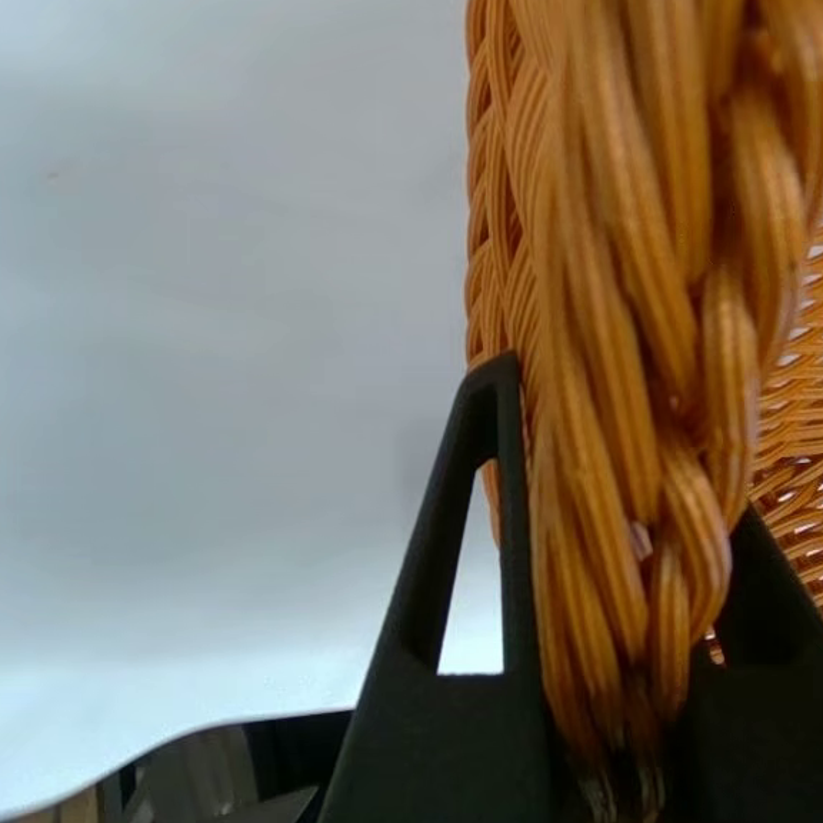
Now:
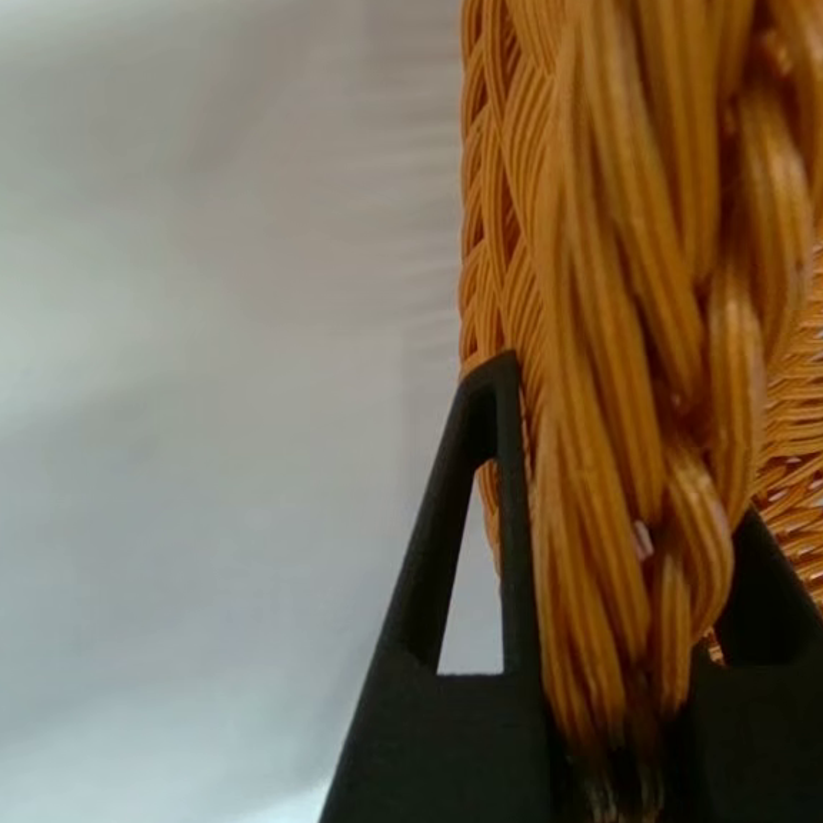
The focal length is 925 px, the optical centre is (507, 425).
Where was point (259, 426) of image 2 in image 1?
[367, 305]
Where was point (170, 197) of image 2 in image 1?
[380, 127]
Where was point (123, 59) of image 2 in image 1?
[391, 31]
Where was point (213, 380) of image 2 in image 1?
[354, 259]
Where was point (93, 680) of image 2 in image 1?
[185, 450]
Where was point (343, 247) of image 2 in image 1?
[464, 204]
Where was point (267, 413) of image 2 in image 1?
[375, 298]
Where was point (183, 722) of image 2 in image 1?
[225, 514]
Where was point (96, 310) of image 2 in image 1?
[307, 180]
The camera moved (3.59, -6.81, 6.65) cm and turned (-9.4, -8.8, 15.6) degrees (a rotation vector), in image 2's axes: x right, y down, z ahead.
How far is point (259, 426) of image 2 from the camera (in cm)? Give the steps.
Same point in image 1: (367, 305)
Lens distortion: small
Corrected for the turn = (367, 305) rotated by (9.4, 8.8, -15.6) degrees = (458, 175)
Shift in y = 175 - 426 = -251 px
Pixels from centre = 175 - 425 = -250 px
Depth = (focal length * move down - pixels from centre * move ahead) / shift = (925 * (-6.81) - (-250) * 6.65) / (-251) = (-6299.25 - (-1662.5)) / (-251) = -4636.75 / (-251) = 18.5 cm
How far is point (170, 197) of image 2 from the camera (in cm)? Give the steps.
Same point in image 1: (380, 127)
Lens distortion: small
Corrected for the turn = (380, 127) rotated by (9.4, 8.8, -15.6) degrees = (418, -14)
Shift in x = 418 - 170 = 248 px
Pixels from centre = 418 - 507 = -89 px
Depth = (focal length * move right - pixels from centre * move ahead) / shift = (925 * 3.59 - (-89) * 6.65) / 248 = (3320.75 - (-591.85)) / 248 = 3912.6 / 248 = 15.8 cm
